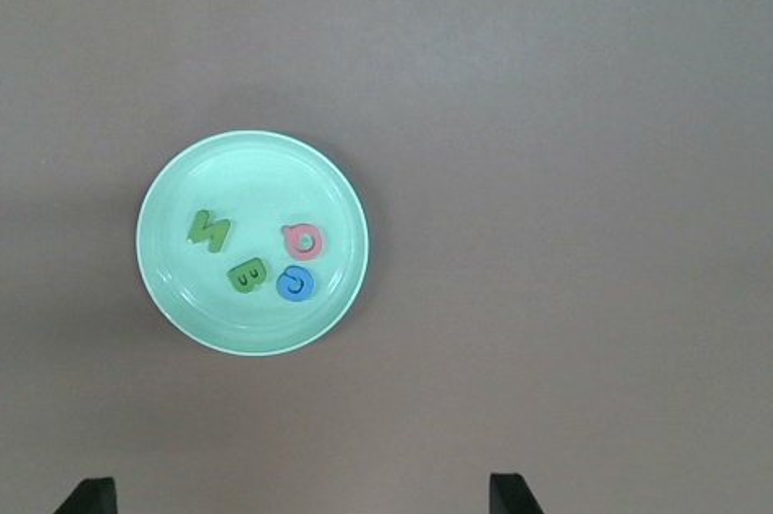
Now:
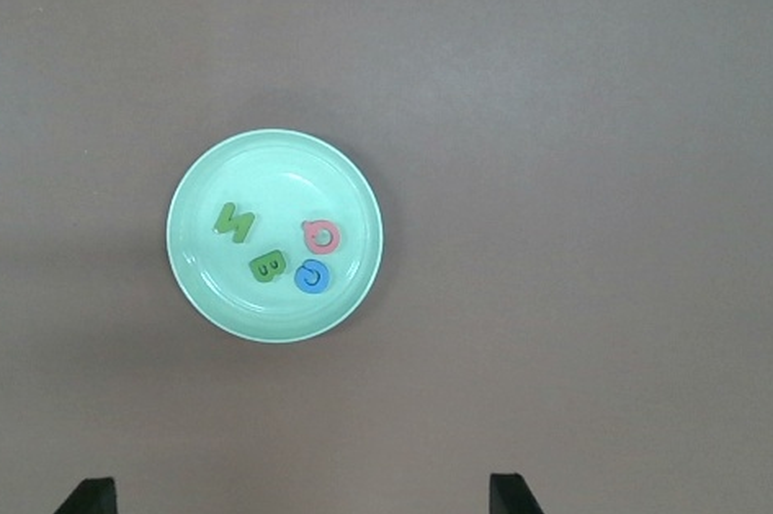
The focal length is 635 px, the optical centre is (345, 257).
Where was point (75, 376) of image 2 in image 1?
[51, 398]
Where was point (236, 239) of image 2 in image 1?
[211, 248]
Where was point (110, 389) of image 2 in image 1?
[89, 409]
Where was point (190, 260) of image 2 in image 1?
[165, 277]
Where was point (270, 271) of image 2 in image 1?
[250, 280]
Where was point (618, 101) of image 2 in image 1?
[613, 83]
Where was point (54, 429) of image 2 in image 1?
[33, 454]
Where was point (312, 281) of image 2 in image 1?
[296, 288]
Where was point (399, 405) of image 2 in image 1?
[393, 410]
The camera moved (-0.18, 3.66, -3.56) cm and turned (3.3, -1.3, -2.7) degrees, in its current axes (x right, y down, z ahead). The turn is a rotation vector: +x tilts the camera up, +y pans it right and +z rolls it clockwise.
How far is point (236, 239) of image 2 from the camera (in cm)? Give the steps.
In image 1: (211, 248)
Lens distortion: small
Corrected for the turn = (211, 248) rotated by (-3.3, 1.3, 2.7) degrees = (226, 279)
Shift in y = 279 - 239 = 40 px
Pixels from centre = 279 - 257 = 22 px
Depth = (focal length · move down - pixels from centre · move ahead) / shift = (635 · 3.66 - 22 · (-3.56)) / 40 = (2324.1 - (-78.32)) / 40 = 2402.42 / 40 = 60.1 cm
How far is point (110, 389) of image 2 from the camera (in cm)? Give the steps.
In image 1: (89, 409)
Lens distortion: small
Corrected for the turn = (89, 409) rotated by (-3.3, 1.3, 2.7) degrees = (94, 435)
Shift in y = 435 - 389 = 46 px
Pixels from centre = 435 - 257 = 178 px
Depth = (focal length · move down - pixels from centre · move ahead) / shift = (635 · 3.66 - 178 · (-3.56)) / 46 = (2324.1 - (-633.68)) / 46 = 2957.78 / 46 = 64.3 cm
